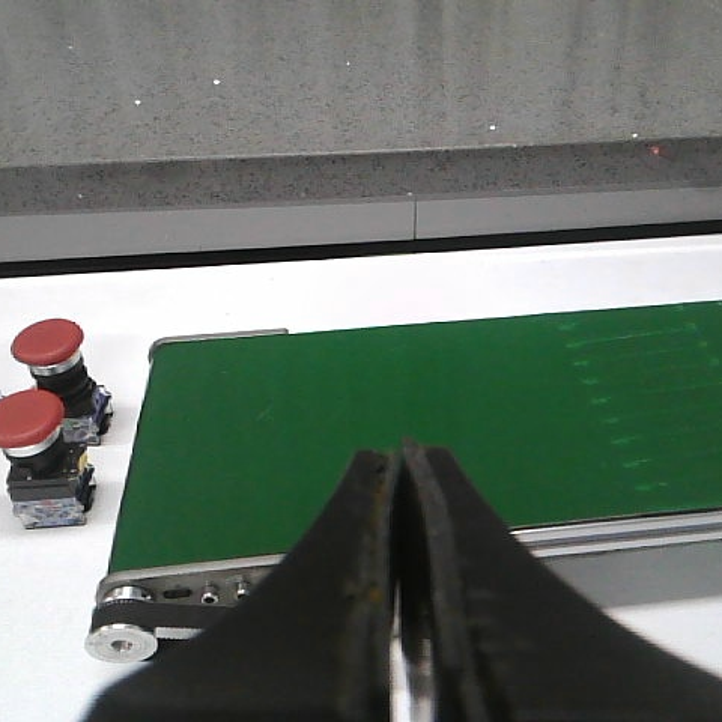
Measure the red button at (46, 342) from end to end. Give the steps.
True size ≈ 3.6 cm
Edge pixels: (14, 342), (81, 342)
Size in the image = 81 − 14 = 67 px
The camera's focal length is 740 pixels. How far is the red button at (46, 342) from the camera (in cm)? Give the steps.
Depth = focal length × true size ÷ size in the image = 740 × 3.6 ÷ 67 = 39.8 cm
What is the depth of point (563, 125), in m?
0.59
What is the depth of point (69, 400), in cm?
43.4
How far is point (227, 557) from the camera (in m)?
0.32
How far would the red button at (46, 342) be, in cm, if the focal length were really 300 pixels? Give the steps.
Depth = focal length × true size ÷ size in the image = 300 × 3.6 ÷ 67 = 16.1 cm
